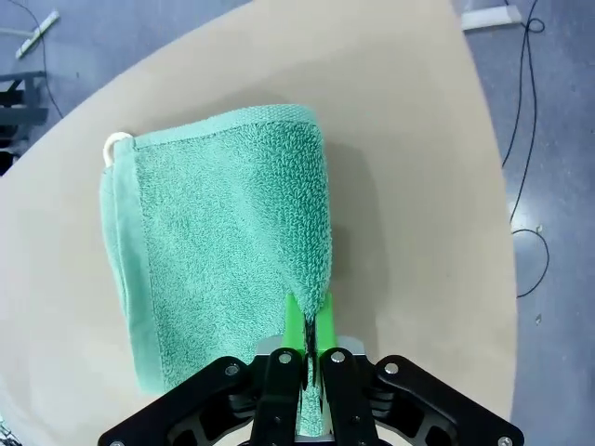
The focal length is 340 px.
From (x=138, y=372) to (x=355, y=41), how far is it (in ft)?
0.76

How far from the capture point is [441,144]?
162 millimetres

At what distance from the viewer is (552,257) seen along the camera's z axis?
91.3 centimetres

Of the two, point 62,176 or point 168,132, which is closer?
point 168,132

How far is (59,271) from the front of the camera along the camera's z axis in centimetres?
27.5

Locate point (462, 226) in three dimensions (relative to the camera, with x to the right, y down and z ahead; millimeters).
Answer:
(88, -2, 167)

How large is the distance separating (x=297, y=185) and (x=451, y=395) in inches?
3.73

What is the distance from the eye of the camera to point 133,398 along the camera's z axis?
0.28 meters

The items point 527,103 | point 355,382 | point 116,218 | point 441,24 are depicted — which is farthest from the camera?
point 527,103

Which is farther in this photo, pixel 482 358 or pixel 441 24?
pixel 482 358

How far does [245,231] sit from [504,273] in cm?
14.3

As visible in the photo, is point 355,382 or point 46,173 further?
point 46,173

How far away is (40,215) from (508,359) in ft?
1.36

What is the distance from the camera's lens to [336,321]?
0.661 ft

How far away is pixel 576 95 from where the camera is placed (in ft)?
2.51

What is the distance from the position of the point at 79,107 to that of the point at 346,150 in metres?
0.22

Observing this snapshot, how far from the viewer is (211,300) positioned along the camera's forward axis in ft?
0.56

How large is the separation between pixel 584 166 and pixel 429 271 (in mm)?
1101

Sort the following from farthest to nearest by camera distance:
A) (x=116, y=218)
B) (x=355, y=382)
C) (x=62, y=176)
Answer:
1. (x=62, y=176)
2. (x=116, y=218)
3. (x=355, y=382)

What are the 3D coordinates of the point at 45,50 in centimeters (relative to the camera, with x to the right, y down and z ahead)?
(-145.8, -103.1, 133.5)

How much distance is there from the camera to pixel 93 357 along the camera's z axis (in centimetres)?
29.0

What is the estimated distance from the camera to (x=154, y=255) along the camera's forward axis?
0.579 feet

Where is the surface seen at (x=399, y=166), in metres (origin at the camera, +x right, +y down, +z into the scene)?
(0.053, -0.033, 0.171)
